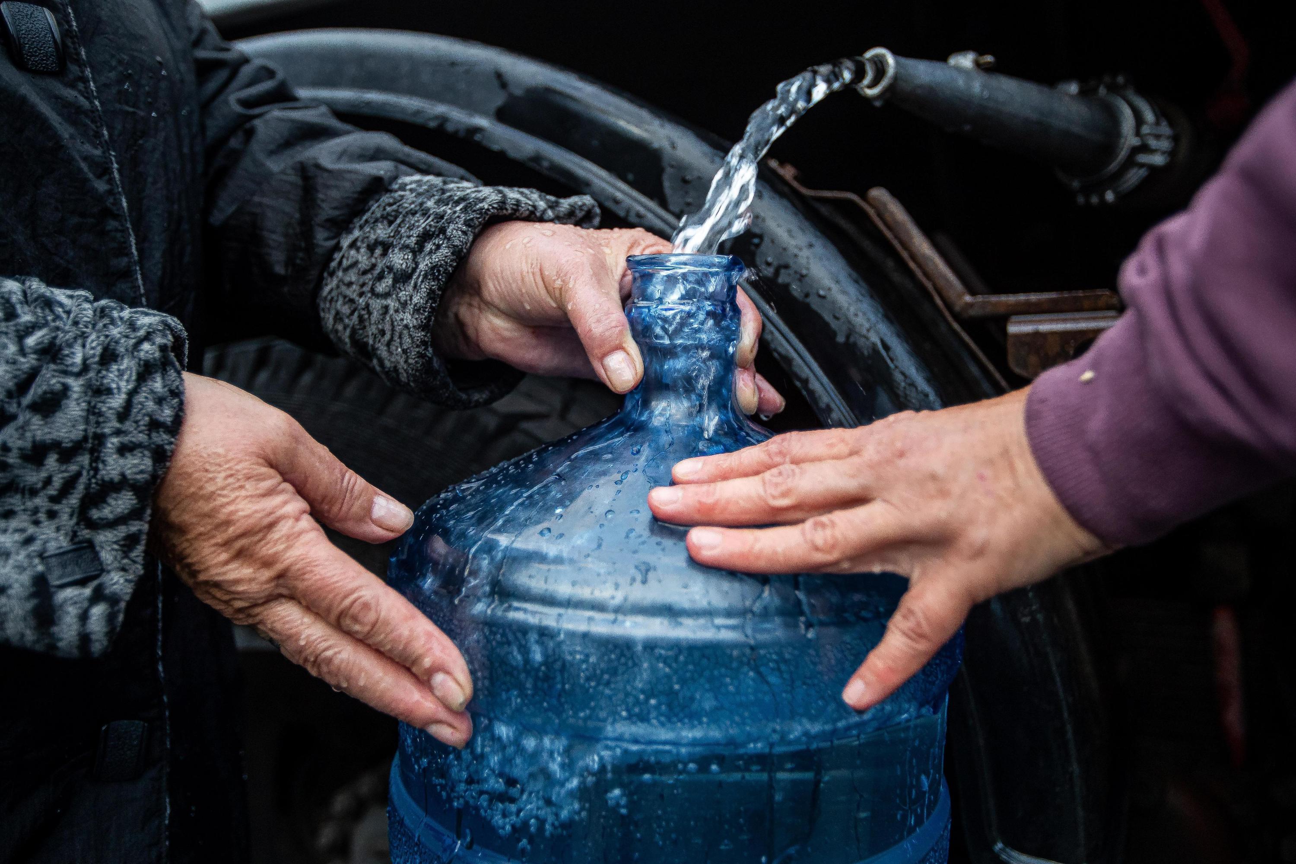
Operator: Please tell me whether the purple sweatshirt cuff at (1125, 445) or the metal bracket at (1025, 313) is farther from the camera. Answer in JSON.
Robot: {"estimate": "metal bracket"}
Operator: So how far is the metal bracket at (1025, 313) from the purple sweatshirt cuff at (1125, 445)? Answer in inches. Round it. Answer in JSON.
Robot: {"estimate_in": 10}
